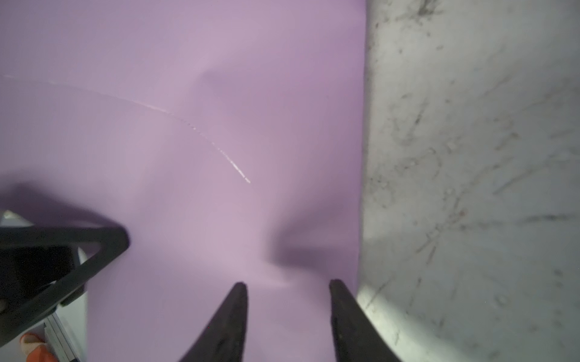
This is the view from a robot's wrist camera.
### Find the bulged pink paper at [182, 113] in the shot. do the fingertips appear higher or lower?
lower

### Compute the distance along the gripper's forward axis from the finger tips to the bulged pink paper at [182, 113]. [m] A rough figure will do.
0.05

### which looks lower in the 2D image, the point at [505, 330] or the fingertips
the point at [505, 330]

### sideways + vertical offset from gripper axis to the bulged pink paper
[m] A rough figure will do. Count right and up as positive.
(-0.05, 0.07)

